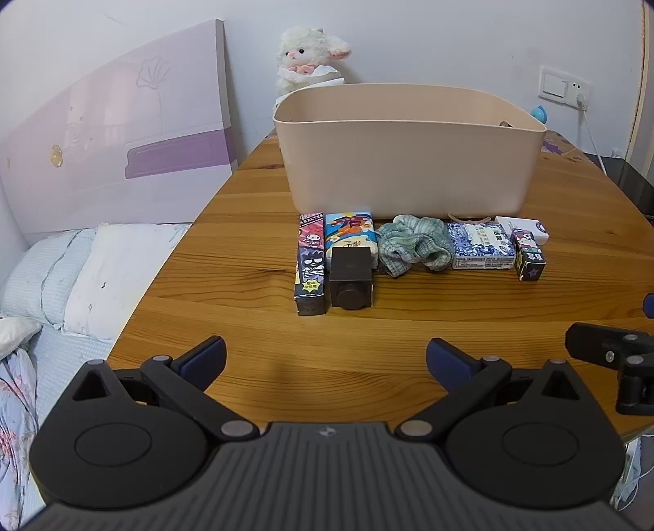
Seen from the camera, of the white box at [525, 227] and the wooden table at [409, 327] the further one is the white box.
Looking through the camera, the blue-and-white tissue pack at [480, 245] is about 260 mm away.
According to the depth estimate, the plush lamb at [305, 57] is 523 mm from the camera.
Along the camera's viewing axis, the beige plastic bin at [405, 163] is 269 mm out.
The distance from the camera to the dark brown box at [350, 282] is 231 mm.
